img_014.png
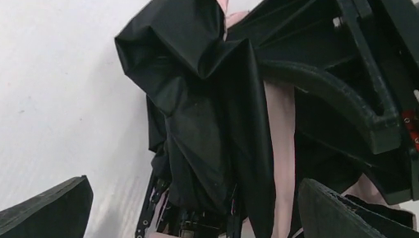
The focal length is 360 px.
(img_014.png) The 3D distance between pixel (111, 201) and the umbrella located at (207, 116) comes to 0.09 meters.
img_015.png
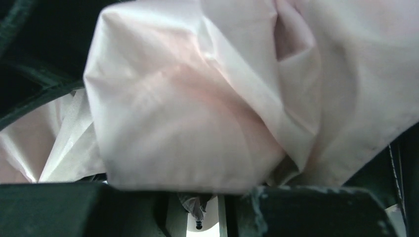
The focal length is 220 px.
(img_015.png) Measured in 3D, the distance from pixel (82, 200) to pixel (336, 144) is 0.08 meters.
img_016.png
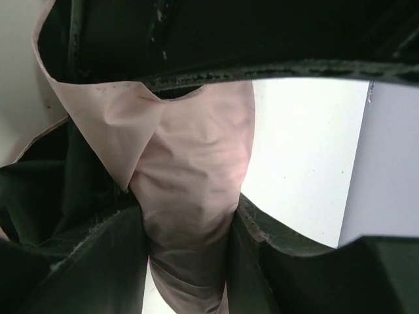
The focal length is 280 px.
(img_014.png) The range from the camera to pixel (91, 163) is 0.23 meters.
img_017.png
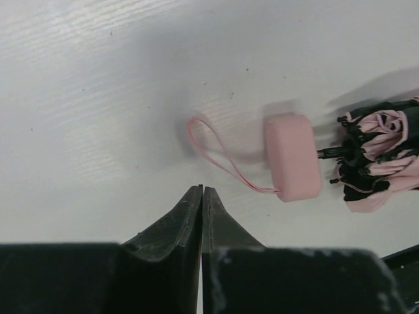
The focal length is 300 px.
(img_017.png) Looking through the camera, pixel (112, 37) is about 0.17 meters away.
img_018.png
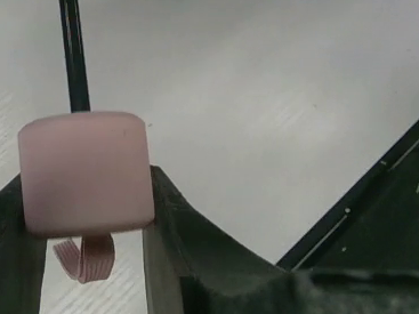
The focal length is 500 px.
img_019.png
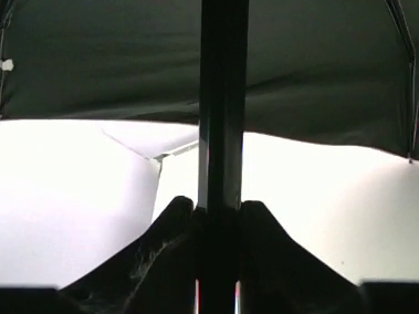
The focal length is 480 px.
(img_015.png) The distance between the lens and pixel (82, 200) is 0.03 meters.
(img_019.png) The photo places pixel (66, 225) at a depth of 0.75 meters.
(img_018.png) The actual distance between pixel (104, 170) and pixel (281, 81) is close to 0.33 meters.
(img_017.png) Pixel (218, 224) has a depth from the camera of 0.09 meters.
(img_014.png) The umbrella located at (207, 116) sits 0.18 meters from the camera.
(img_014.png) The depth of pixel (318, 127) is 0.17 meters.
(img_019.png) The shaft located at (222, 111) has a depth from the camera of 0.12 meters.
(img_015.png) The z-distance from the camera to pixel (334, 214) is 0.03 meters.
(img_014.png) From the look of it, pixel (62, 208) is 0.12 meters from the camera.
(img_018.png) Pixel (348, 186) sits 0.44 meters from the camera.
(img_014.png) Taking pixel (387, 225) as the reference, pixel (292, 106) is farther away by 0.08 meters.
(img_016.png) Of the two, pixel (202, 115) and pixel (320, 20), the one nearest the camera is pixel (320, 20).
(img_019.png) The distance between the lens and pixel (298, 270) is 0.09 meters.
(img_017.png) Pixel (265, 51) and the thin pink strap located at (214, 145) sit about 0.07 meters from each other.
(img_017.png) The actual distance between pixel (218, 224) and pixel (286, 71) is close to 0.13 meters.
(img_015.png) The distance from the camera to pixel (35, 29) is 0.08 meters.
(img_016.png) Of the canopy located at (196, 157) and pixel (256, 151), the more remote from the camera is pixel (256, 151).
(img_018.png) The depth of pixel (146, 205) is 0.11 meters.
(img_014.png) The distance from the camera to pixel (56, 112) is 0.24 meters.
